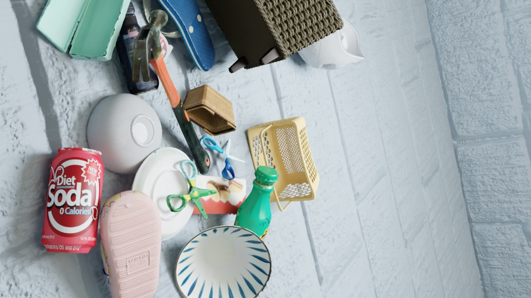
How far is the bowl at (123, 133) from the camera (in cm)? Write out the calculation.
Edges: (123, 93), (123, 174)
Physical size across the view: about 13.3 cm
Size in pixels = 174 - 93 = 81 px
Focal length: about 490 px
Distance = focal length * physical size / size in pixels = 490 * 13.3 / 81 = 80.5 cm
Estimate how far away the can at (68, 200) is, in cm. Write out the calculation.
Edges: (79, 147), (67, 252)
Physical size across the view: about 15.1 cm
Size in pixels = sqrt((79 - 67)^2 + (252 - 147)^2) = 106 px
Distance = focal length * physical size / size in pixels = 490 * 15.1 / 106 = 69.8 cm
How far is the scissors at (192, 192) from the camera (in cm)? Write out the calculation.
Edges: (191, 160), (173, 212)
Physical size across the view: about 9.4 cm
Size in pixels = sqrt((191 - 173)^2 + (212 - 160)^2) = 55 px
Distance = focal length * physical size / size in pixels = 490 * 9.4 / 55 = 83.7 cm
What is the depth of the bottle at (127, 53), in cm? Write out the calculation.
Edges: (129, 4), (157, 89)
Physical size across the view: about 15.3 cm
Size in pixels = sqrt((157 - 129)^2 + (89 - 4)^2) = 89 px
Distance = focal length * physical size / size in pixels = 490 * 15.3 / 89 = 84.2 cm
